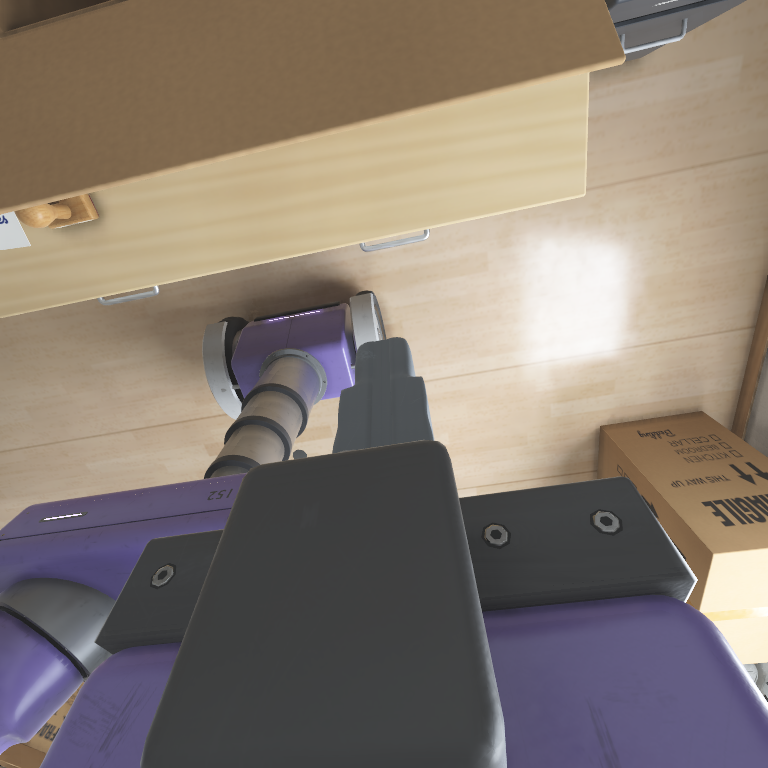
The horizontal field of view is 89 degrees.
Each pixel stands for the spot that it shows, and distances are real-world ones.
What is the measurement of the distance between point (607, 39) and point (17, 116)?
0.330 metres

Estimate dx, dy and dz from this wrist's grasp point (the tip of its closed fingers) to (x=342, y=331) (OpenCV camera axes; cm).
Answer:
(-12.2, -14.6, 96.3)

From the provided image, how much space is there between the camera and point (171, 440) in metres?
1.695

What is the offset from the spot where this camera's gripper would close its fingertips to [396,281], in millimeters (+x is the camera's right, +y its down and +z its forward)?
(43, -356, 1207)

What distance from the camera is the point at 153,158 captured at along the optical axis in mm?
209

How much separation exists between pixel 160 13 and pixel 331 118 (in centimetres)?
14.5

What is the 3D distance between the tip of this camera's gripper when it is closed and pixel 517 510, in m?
0.097

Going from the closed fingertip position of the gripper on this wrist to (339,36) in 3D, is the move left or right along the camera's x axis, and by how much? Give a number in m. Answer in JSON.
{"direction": "left", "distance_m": 0.026}

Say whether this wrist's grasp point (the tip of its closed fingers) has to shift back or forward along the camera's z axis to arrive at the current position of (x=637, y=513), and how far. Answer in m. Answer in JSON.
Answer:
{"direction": "back", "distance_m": 0.095}

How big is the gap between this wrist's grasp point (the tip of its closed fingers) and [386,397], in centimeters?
4.0

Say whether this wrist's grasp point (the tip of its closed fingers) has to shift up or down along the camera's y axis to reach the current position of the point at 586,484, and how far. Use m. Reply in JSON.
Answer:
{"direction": "down", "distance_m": 0.024}

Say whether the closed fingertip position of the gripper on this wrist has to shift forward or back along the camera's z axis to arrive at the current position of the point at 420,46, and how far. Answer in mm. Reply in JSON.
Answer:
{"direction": "forward", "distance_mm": 41}

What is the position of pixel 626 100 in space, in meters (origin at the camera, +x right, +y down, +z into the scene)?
(0.703, -0.822, 1.119)

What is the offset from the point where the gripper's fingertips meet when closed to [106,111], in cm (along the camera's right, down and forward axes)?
(-16.1, -15.0, 6.4)

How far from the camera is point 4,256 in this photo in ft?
1.689

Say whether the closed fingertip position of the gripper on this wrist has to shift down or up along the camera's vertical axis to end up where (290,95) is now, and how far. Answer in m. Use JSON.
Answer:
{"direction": "up", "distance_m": 0.147}

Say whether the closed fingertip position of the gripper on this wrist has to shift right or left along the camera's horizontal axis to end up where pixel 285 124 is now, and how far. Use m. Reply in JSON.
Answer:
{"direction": "left", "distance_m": 0.053}

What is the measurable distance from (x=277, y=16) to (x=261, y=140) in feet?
0.276

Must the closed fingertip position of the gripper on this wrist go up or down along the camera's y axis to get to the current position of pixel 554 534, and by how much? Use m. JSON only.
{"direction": "down", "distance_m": 0.031}

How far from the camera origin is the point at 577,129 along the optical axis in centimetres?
43.7
